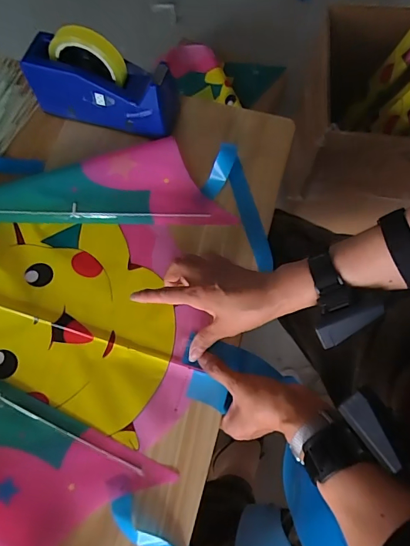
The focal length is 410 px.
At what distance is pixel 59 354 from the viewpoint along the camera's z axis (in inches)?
20.14

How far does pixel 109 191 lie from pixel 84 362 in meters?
0.23

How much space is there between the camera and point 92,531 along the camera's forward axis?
44.5 centimetres

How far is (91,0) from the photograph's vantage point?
4.874ft

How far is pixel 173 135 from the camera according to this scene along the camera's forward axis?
0.59 meters

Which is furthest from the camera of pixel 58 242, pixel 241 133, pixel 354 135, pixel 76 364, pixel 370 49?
pixel 370 49

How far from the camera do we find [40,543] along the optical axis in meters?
0.44

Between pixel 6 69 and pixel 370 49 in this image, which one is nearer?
pixel 6 69

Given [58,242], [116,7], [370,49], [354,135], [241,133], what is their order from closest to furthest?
[58,242], [241,133], [354,135], [370,49], [116,7]

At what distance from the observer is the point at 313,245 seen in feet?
1.87

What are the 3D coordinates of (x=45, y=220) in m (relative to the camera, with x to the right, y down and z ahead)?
(-0.220, -0.073, 0.563)

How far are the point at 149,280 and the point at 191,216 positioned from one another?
0.11m

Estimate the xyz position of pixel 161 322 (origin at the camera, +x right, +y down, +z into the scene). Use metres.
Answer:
(-0.055, 0.063, 0.520)

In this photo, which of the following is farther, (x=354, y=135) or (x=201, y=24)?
(x=201, y=24)

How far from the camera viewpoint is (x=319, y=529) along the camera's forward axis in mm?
438

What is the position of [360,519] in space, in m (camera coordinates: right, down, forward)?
(0.124, 0.196, 0.326)

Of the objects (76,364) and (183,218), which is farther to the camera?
(183,218)

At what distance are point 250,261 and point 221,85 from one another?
33.76 inches

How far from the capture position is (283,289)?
0.42 meters

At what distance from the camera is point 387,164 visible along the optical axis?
773 mm

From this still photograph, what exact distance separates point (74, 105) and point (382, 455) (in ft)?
1.91

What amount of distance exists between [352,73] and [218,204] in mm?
568

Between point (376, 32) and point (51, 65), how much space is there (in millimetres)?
670
